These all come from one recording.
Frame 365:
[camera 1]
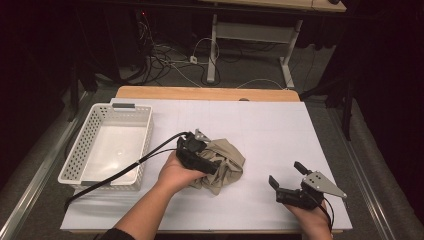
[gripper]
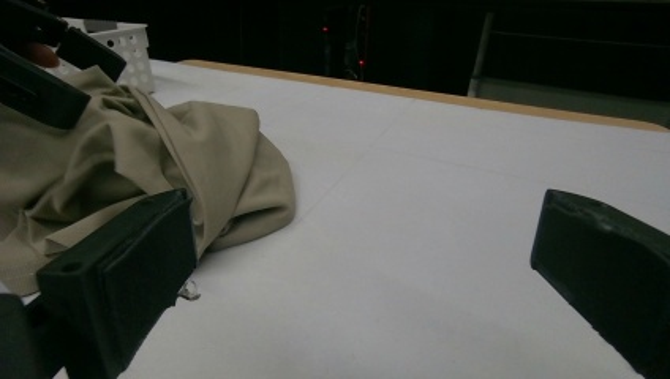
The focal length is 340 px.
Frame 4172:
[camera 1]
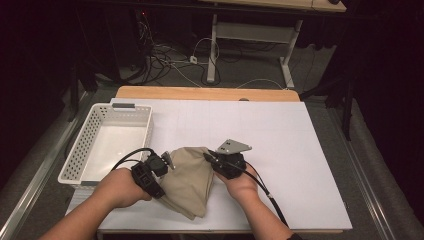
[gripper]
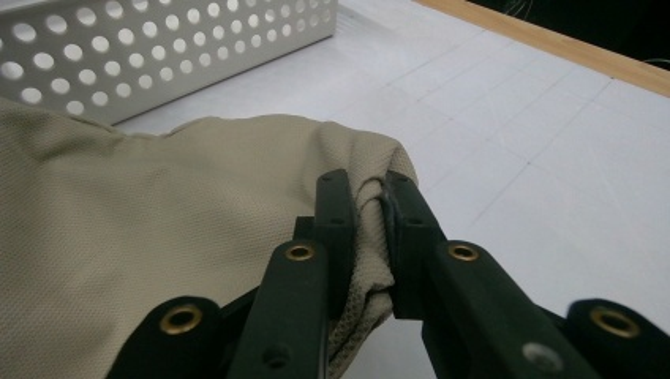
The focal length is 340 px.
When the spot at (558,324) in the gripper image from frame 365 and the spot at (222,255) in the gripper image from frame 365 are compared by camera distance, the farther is the spot at (222,255) in the gripper image from frame 365.
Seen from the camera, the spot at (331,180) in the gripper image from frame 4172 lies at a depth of 0.10 m.
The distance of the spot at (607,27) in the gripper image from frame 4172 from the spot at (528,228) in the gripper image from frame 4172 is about 1.65 m.
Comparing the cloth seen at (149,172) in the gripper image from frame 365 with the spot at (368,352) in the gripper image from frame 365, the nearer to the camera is the spot at (368,352) in the gripper image from frame 365.
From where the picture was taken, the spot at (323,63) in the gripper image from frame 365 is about 1.65 m away.
